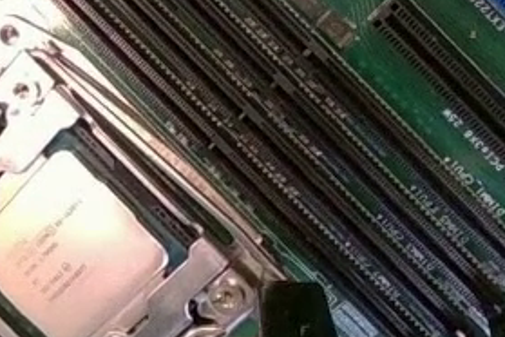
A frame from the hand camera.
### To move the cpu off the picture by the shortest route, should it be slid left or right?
left

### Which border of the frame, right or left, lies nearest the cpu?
left

